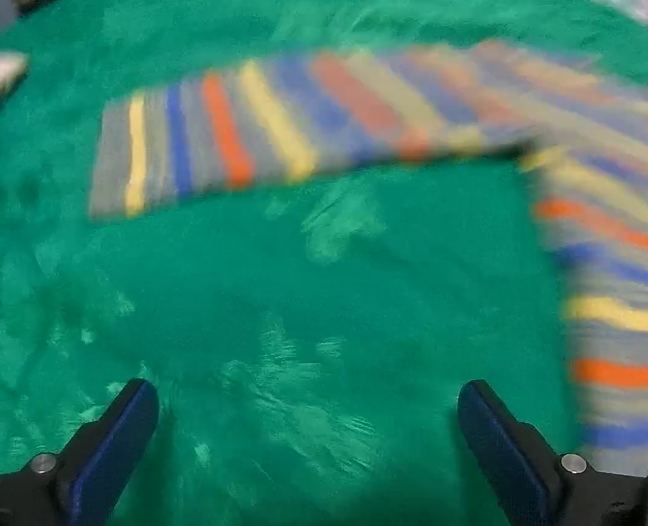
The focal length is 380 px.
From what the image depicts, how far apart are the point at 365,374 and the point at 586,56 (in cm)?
41.3

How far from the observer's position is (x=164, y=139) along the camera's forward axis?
0.191 m

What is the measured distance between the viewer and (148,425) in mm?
96

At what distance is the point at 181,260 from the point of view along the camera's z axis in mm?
152

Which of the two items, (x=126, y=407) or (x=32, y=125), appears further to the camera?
(x=32, y=125)

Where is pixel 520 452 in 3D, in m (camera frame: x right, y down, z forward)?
(0.044, 0.042, 0.069)

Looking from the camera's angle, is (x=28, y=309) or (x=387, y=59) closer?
(x=28, y=309)

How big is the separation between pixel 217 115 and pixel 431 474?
203mm

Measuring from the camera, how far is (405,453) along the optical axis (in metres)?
0.111

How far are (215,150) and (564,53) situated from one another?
366 millimetres

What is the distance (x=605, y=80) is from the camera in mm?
254

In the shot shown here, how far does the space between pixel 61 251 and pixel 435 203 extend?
0.185 m

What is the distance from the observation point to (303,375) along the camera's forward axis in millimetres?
126

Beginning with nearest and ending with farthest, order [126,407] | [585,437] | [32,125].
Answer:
[126,407]
[585,437]
[32,125]

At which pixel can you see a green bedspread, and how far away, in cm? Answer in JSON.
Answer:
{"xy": [250, 299], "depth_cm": 14.2}

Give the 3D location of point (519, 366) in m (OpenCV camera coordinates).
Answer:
(0.074, 0.038, 0.126)

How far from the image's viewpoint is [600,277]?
0.137m

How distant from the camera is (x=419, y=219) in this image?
0.164 meters
